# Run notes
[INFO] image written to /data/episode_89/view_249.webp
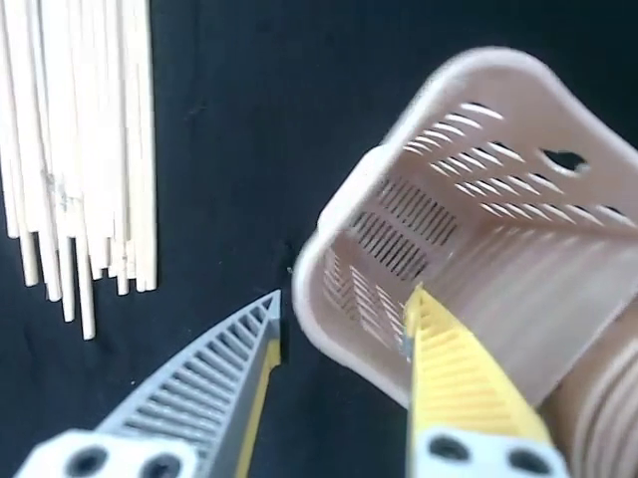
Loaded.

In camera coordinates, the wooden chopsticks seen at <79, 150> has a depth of 24.8 centimetres.
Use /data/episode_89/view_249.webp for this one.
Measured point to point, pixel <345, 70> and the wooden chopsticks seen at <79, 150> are 15.1 centimetres apart.
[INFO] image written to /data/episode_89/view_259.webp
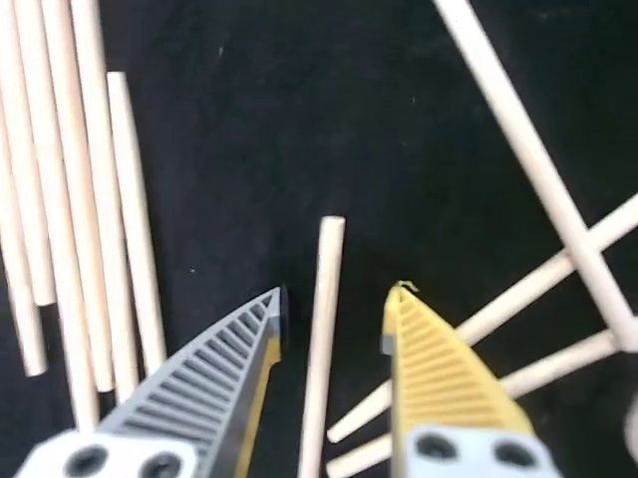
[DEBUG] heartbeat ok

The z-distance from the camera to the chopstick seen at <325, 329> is 13.5 centimetres.
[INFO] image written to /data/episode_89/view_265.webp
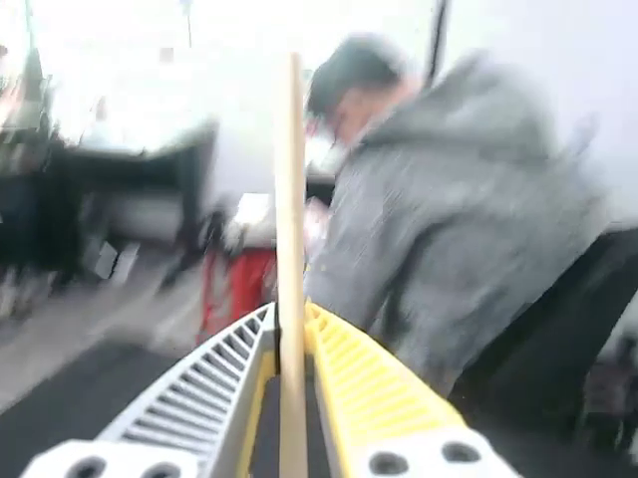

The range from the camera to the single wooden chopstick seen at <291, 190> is 12.6 centimetres.
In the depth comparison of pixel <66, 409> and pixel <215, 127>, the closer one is pixel <66, 409>.
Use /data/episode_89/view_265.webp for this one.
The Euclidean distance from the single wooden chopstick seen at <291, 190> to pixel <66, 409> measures 52.7 centimetres.
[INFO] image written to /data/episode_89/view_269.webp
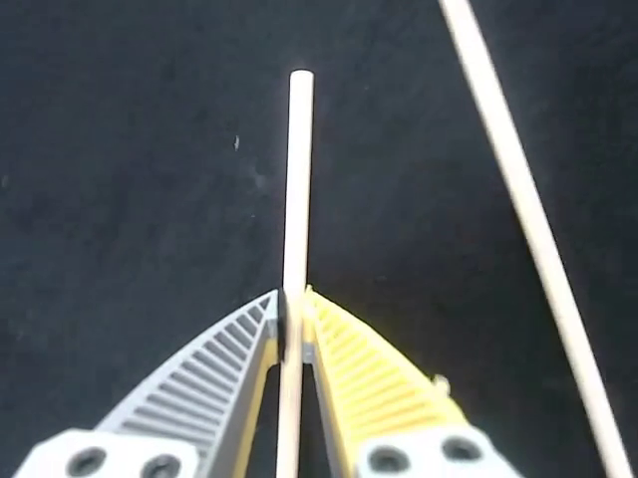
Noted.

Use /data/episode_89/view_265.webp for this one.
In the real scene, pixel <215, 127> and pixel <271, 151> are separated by 30.7 centimetres, point to point.
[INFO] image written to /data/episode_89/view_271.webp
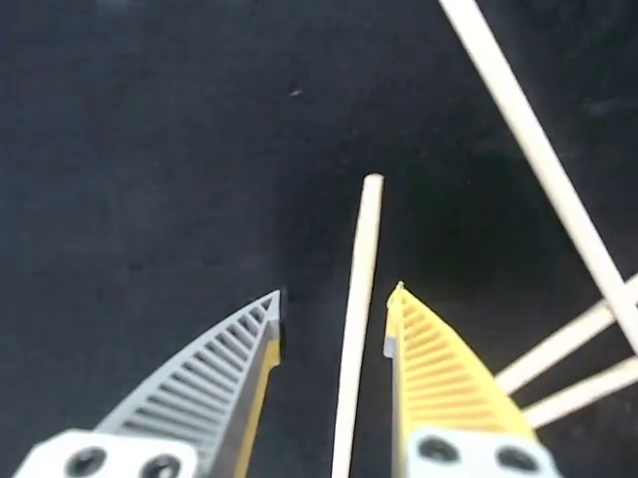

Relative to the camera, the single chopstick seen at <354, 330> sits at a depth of 13.5 centimetres.
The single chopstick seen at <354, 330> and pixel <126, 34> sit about 9.8 centimetres from each other.
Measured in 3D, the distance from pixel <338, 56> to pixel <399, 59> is 1.4 centimetres.
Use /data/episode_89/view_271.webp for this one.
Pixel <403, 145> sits 11.2 centimetres from the camera.
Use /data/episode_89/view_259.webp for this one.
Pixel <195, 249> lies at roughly 13.5 centimetres from the camera.
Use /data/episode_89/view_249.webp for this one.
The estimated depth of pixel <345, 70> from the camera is 24.7 centimetres.
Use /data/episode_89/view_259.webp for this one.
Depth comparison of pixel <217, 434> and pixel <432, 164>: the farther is pixel <432, 164>.
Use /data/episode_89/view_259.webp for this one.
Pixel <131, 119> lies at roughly 12.8 centimetres from the camera.
